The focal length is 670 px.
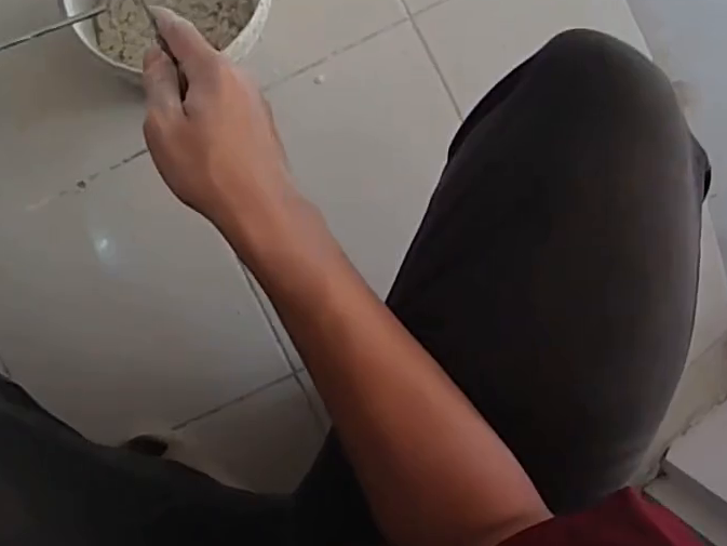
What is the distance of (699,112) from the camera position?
856mm

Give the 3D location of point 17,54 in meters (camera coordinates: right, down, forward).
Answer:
(-0.363, -0.229, 0.609)

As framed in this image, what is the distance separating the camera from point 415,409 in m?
0.340

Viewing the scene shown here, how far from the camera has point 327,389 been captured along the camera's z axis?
0.371 metres

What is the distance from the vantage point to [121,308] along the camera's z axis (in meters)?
0.725

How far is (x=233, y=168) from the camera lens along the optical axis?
1.145 feet

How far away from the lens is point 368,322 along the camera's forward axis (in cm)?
35.6

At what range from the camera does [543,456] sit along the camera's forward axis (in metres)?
0.370

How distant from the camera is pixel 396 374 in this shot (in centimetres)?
34.6

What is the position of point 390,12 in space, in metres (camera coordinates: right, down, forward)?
(0.040, -0.288, 0.713)

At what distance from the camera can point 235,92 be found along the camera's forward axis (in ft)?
1.171
